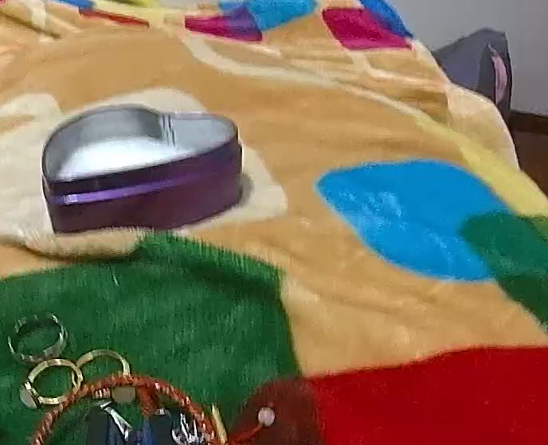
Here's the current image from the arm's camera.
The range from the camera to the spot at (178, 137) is 27.0 cm.
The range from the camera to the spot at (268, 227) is 22.1 cm.
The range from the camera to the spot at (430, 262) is 20.6 cm.
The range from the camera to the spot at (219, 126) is 25.4 cm.
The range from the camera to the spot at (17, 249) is 20.4 cm.
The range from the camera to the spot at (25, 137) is 30.8 cm.
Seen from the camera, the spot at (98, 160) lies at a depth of 24.6 cm.
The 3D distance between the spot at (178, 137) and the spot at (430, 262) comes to 15.0 cm.
